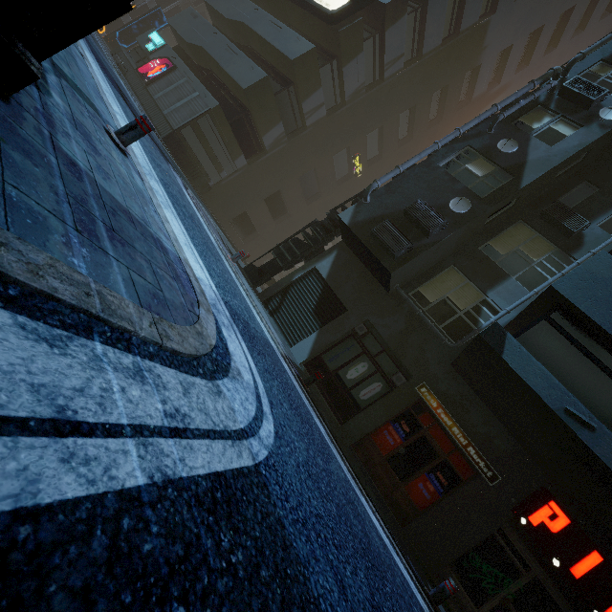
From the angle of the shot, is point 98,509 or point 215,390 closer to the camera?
point 98,509

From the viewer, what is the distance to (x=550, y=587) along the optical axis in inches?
285

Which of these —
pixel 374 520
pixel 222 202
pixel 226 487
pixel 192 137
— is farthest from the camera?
pixel 222 202

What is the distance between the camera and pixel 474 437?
338 inches

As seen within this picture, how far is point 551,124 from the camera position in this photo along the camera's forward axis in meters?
10.6

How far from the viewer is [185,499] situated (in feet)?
4.40

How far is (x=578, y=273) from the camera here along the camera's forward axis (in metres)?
6.89

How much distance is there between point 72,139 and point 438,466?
10.3 metres

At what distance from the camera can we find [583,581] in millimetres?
6859

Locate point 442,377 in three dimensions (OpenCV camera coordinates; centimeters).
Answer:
(418, 219, 939)

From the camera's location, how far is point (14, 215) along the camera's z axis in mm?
1425

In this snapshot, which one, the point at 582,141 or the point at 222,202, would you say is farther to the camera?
the point at 222,202

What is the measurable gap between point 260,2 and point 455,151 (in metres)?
20.2

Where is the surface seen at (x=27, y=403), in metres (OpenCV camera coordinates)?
(-0.86, 0.30, 0.94)

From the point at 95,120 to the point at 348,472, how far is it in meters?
7.44

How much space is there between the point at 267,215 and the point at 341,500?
862 inches

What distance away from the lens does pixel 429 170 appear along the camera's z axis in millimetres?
10766

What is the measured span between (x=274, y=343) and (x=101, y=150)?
224 inches

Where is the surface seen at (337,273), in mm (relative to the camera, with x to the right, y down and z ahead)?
(1180, -1252, 11617)

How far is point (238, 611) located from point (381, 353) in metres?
9.56

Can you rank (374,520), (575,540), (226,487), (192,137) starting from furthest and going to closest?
(192,137), (575,540), (374,520), (226,487)

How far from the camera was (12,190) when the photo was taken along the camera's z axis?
1526 millimetres
